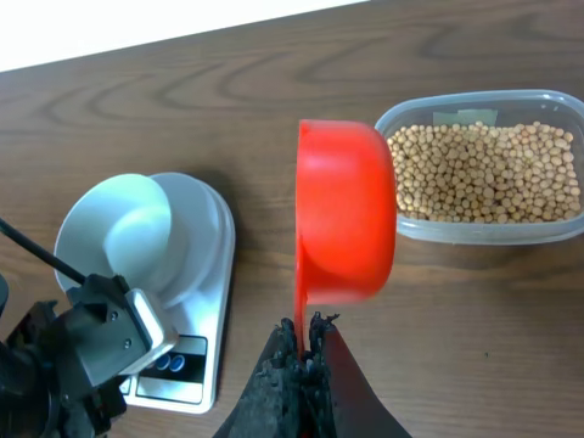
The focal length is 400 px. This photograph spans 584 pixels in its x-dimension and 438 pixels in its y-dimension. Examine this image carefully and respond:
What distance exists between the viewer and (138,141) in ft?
1.614

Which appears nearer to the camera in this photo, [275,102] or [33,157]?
[275,102]

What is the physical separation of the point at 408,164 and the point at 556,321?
16.2cm

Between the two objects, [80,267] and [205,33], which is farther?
[205,33]

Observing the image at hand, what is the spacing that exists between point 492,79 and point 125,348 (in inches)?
15.67

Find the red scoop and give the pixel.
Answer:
[346,225]

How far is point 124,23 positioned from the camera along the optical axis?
20.94 inches

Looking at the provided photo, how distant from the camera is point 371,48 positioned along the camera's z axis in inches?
17.51

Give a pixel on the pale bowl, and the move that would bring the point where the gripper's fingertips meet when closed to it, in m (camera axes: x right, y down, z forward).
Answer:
(127, 231), offset (-0.163, -0.022, 0.295)

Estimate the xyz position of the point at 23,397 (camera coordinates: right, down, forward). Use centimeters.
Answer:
(-15.5, 10.3, 22.6)

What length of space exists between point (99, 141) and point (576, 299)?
539 mm

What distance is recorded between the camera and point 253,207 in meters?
0.406

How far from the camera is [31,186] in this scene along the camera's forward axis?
20.36 inches

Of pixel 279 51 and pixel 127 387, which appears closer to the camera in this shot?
pixel 127 387

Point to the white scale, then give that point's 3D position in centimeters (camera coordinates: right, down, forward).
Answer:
[211,243], at (-7.3, 2.3, 35.9)

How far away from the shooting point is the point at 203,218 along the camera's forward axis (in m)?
0.372

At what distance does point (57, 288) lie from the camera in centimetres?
43.9

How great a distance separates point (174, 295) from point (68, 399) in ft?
0.398

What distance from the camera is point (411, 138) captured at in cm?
32.3

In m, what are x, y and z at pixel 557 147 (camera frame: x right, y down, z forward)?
(0.199, -0.053, 0.292)
